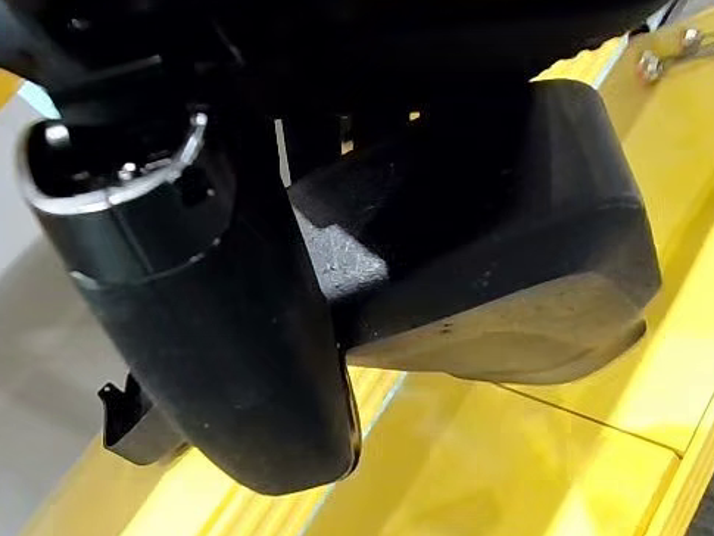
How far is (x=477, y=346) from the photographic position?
8.7 centimetres

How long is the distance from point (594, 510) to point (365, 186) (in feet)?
1.75

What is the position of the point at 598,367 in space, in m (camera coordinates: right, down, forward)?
(0.058, 0.024, 0.109)

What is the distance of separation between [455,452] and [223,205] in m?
0.65

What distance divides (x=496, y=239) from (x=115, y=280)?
5.6 cm

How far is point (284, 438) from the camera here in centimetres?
7.4

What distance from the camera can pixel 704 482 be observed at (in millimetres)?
444

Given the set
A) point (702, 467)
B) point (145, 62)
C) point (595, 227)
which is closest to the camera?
point (145, 62)

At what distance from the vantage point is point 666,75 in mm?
824

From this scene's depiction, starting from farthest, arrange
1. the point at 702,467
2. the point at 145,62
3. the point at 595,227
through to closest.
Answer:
the point at 702,467, the point at 595,227, the point at 145,62

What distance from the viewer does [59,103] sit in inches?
2.11

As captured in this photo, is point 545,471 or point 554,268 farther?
point 545,471

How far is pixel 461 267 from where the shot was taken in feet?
0.24

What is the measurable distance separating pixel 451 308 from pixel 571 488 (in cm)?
53.3

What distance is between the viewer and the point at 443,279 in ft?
0.24

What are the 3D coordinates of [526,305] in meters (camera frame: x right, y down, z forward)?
(0.029, 0.006, 0.078)

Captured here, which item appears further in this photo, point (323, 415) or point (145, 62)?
point (323, 415)

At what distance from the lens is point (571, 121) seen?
77mm

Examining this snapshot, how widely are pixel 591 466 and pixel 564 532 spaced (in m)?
0.08

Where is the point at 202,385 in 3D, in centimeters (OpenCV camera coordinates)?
(-2.3, 1.7, 6.5)

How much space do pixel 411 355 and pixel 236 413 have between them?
1.38 inches

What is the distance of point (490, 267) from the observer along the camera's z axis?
7.4cm

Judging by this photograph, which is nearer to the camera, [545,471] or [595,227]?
[595,227]
